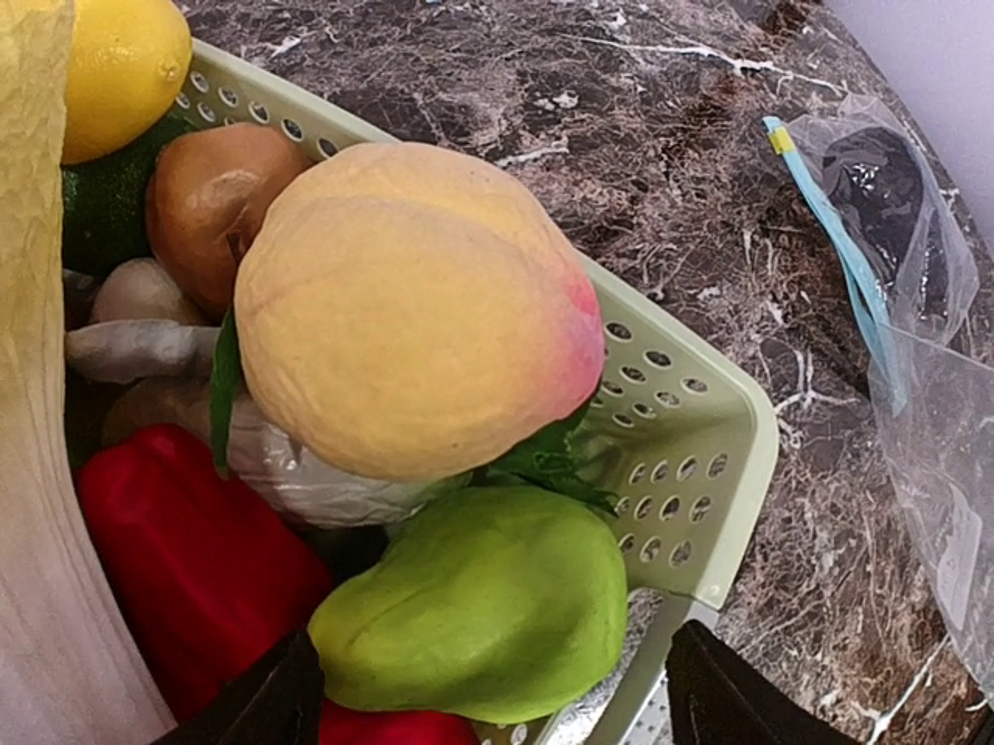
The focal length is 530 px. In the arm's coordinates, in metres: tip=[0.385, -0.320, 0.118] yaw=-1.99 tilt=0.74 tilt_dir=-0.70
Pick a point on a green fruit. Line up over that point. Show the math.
Green fruit: at (488, 613)
Spot straight below the gripper: (478, 641)
Offset right in the image ~ 0.003 m
Offset up in the image ~ 0.006 m
Image right, in the arm's axes = (cos(yaw), sin(yaw)) = (cos(-1.99), sin(-1.99)) = (-0.407, -0.913)
Image up, in the arm's axes = (-sin(yaw), cos(yaw)) = (0.913, -0.407)
Move = offset right * image right + offset up * image up = 0.003 * (-0.407, -0.913) + 0.006 * (0.913, -0.407) = (0.004, -0.005) m
Goal = tip + move = (0.385, -0.320) + (0.004, -0.005) = (0.389, -0.325) m
Distance to move = sqrt(0.004**2 + (-0.005)**2) = 0.006 m
Already lined up (within 0.02 m)? 0.006 < 0.02, so yes
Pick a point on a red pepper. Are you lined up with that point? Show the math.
Red pepper: at (212, 578)
Spot straight below the gripper: (478, 641)
Offset right in the image ~ -0.058 m
Offset up in the image ~ 0.012 m
Image right, in the arm's axes = (cos(yaw), sin(yaw)) = (cos(-1.99), sin(-1.99)) = (-0.407, -0.913)
Image up, in the arm's axes = (-sin(yaw), cos(yaw)) = (0.913, -0.407)
Move = offset right * image right + offset up * image up = -0.058 * (-0.407, -0.913) + 0.012 * (0.913, -0.407) = (0.035, 0.048) m
Goal = tip + move = (0.385, -0.320) + (0.035, 0.048) = (0.420, -0.272) m
Distance to move = sqrt(0.035**2 + 0.048**2) = 0.059 m
Lined up (within 0.02 m)? 0.059 >= 0.02, so no
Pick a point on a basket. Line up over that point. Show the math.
Basket: at (681, 426)
Spot straight below the gripper: (478, 641)
Offset right in the image ~ 0.076 m
Offset up in the image ~ 0.056 m
Image right, in the arm's axes = (cos(yaw), sin(yaw)) = (cos(-1.99), sin(-1.99)) = (-0.407, -0.913)
Image up, in the arm's axes = (-sin(yaw), cos(yaw)) = (0.913, -0.407)
Move = offset right * image right + offset up * image up = 0.076 * (-0.407, -0.913) + 0.056 * (0.913, -0.407) = (0.020, -0.092) m
Goal = tip + move = (0.385, -0.320) + (0.020, -0.092) = (0.405, -0.412) m
Distance to move = sqrt(0.020**2 + (-0.092)**2) = 0.094 m
Already lined up (within 0.02 m)? 0.094 >= 0.02, so no
